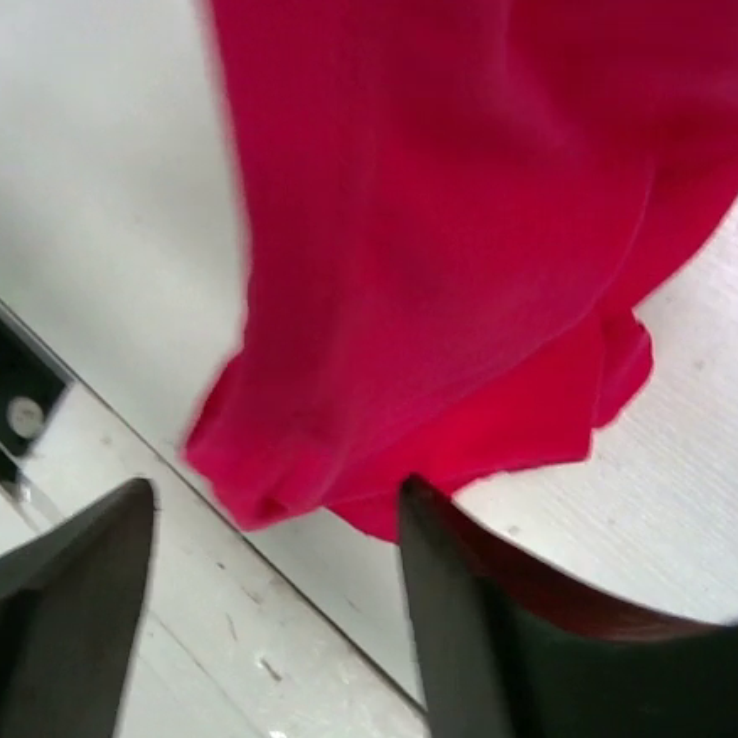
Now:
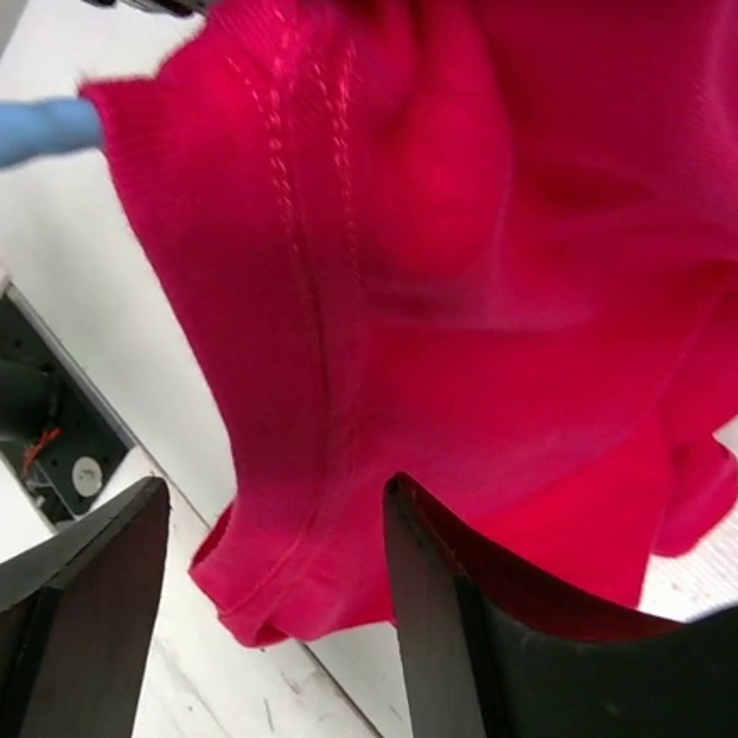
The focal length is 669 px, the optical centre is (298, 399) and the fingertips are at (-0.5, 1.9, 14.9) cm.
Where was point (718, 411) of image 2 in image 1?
[639, 289]
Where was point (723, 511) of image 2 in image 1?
[639, 383]
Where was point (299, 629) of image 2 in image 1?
[297, 499]
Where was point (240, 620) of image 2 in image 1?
[238, 495]
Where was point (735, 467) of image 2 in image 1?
[649, 342]
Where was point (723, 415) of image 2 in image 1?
[642, 292]
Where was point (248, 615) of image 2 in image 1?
[247, 489]
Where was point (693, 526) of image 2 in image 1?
[616, 398]
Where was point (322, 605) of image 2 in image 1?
[325, 465]
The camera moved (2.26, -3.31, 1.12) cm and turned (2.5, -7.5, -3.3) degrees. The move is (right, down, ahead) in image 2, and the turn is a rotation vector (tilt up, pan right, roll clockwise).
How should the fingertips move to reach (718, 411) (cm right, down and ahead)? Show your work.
In image 1: (639, 289)
Lens distortion: small
Without the rotation = (639, 289) rotated by (-2.5, 7.5, 3.3) degrees = (761, 335)
Shift in y = 335 − 411 = -76 px
Pixels from centre = 335 − 399 = -64 px
Depth = (focal length × move down − pixels from centre × move ahead) ÷ shift = (669 × (-3.31) − (-64) × 1.12) ÷ (-76) = (-2214.39 − (-71.68)) ÷ (-76) = -2142.71 ÷ (-76) = 28.2 cm
Right of the camera ≈ 18.0 cm
Down from the camera ≈ 0.6 cm
From the fingertips = (right, down, depth) − fingertips = (18.0, 0.6, 28.2) − (-0.5, 1.9, 14.9) = (18.5, -1.3, 13.3) cm
If I closed now, would that point be between the fingertips? no
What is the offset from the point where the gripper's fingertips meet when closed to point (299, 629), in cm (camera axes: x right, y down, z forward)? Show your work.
In image 1: (297, 499)
Lens distortion: small
Without the rotation = (297, 499) rotated by (-2.5, 7.5, 3.3) degrees = (379, 532)
Shift in y = 532 − 629 = -97 px
Pixels from centre = 532 − 399 = 133 px
Depth = (focal length × move down − pixels from centre × move ahead) ÷ shift = (669 × (-3.31) − 133 × 1.12) ÷ (-97) = (-2214.39 − 148.96) ÷ (-97) = -2363.35 ÷ (-97) = 24.4 cm
Right of the camera = (x − centre x) × depth ÷ focal length = (299 − 298) × 24.4 ÷ 669 = 0.0 cm
Down from the camera = (y − centre y) × depth ÷ focal length = (629 − 399) × 24.4 ÷ 669 = 8.4 cm
From the fingertips = (right, down, depth) − fingertips = (0.0, 8.4, 24.4) − (-0.5, 1.9, 14.9) = (0.5, 6.5, 9.5) cm
If I closed now, would that point be between the fingertips? no
